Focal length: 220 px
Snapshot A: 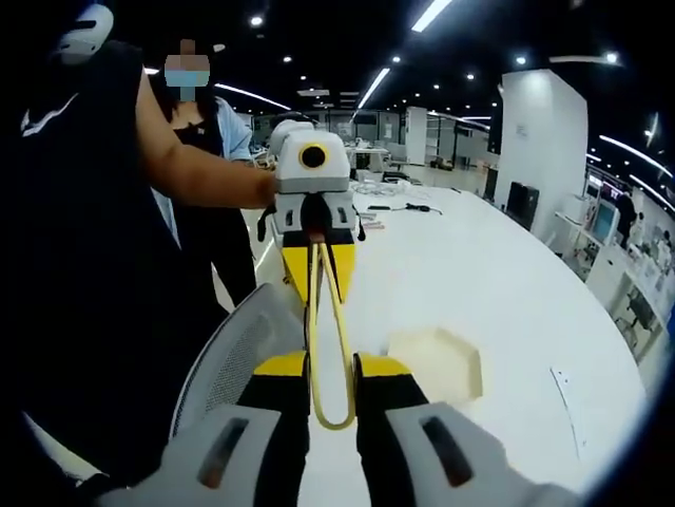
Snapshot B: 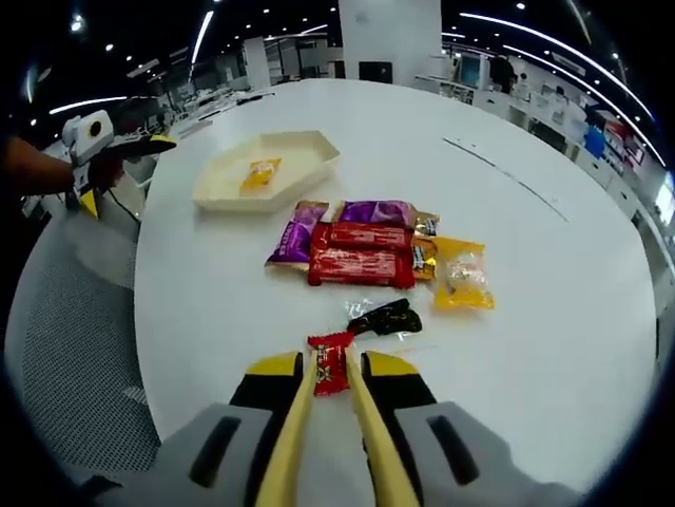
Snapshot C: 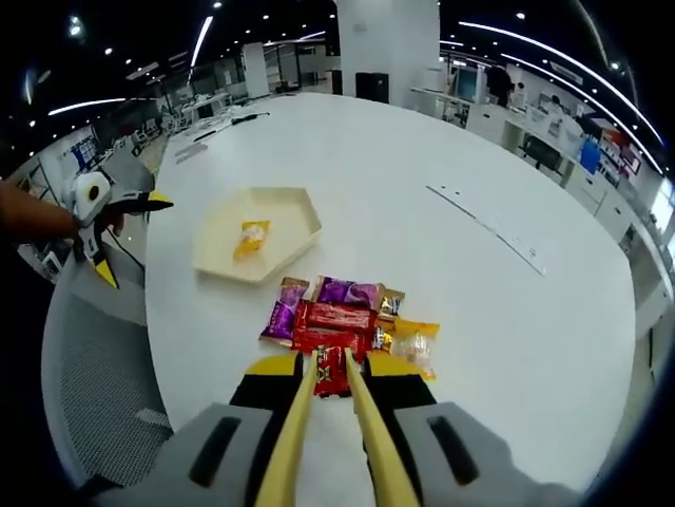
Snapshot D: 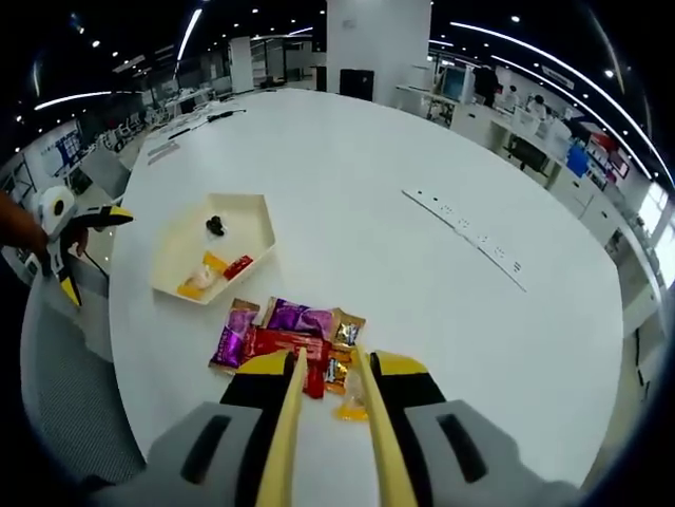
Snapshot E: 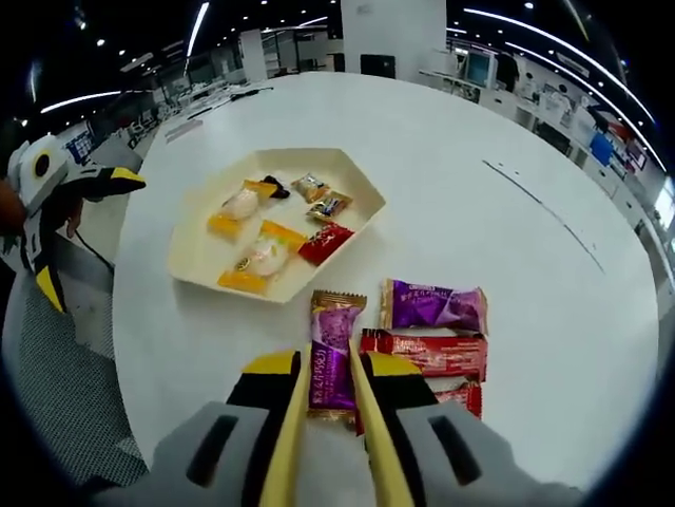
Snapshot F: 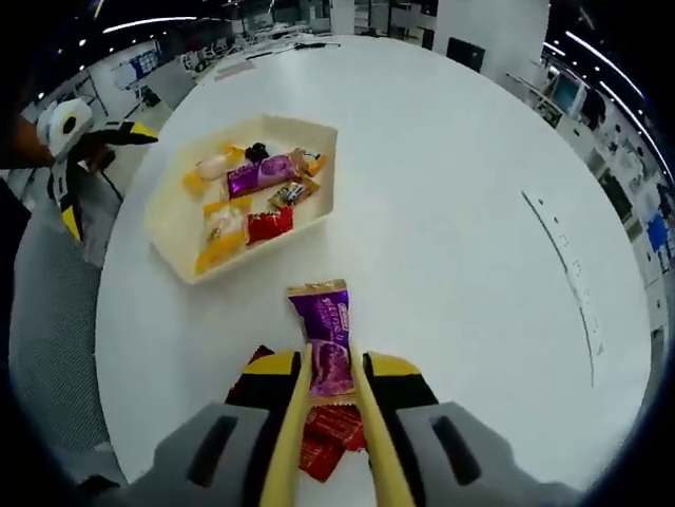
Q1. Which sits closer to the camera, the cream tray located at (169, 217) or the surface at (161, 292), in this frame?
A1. The surface at (161, 292).

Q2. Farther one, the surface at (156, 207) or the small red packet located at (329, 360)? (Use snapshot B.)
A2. The surface at (156, 207).

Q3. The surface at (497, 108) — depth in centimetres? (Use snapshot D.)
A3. 279.6 centimetres.

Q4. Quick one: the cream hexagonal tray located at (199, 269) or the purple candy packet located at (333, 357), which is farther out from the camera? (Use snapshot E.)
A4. The cream hexagonal tray.

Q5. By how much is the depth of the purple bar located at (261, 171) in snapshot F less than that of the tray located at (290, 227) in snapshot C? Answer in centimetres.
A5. 15.7 centimetres.

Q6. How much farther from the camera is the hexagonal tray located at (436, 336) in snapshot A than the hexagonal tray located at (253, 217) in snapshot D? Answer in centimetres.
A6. 8.9 centimetres.

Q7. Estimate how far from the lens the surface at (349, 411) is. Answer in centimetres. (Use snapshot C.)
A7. 18.1 centimetres.

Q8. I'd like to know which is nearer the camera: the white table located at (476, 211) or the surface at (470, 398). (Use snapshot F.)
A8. The surface at (470, 398).

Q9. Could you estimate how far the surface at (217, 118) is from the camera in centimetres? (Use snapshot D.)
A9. 85.7 centimetres.

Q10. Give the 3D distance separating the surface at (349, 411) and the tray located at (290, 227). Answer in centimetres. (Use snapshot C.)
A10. 27.3 centimetres.

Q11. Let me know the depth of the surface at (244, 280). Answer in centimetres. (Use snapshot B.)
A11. 19.0 centimetres.

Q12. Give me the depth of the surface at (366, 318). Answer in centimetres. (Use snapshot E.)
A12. 15.4 centimetres.

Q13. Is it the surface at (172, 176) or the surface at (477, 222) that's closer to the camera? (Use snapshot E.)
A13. The surface at (477, 222).

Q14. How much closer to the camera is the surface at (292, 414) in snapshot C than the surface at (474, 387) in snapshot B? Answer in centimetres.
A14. 5.7 centimetres.

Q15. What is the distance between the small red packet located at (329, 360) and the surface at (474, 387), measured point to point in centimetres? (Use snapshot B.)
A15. 10.6 centimetres.

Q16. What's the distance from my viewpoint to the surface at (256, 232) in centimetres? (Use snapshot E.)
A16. 20.4 centimetres.

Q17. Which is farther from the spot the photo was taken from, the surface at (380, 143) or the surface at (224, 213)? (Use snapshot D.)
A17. The surface at (380, 143).

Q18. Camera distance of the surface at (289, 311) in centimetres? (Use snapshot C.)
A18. 24.3 centimetres.

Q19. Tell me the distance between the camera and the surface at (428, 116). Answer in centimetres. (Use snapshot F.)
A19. 28.9 centimetres.

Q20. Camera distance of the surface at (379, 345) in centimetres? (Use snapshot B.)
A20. 14.4 centimetres.

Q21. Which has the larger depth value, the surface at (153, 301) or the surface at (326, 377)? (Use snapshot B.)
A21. The surface at (153, 301).

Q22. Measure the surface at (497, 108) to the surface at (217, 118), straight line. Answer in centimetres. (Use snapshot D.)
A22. 488.1 centimetres.

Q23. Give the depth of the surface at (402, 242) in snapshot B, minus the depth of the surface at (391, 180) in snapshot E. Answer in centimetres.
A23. -6.9 centimetres.

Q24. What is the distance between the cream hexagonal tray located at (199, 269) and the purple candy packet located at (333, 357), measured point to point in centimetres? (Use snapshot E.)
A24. 14.4 centimetres.

